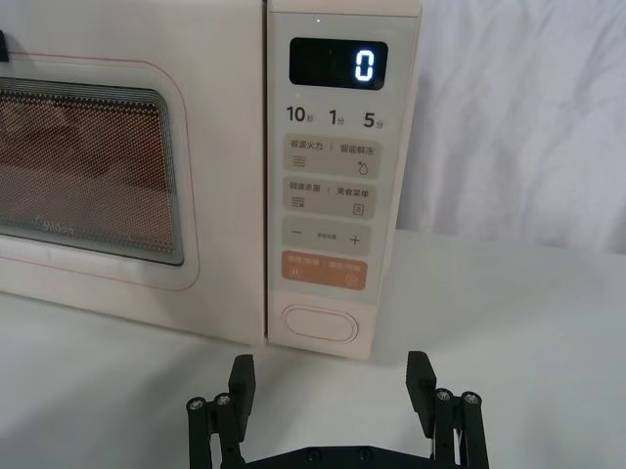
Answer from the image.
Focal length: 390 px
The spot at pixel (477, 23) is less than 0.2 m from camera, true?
no
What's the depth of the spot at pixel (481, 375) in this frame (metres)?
Its depth is about 0.304 m.
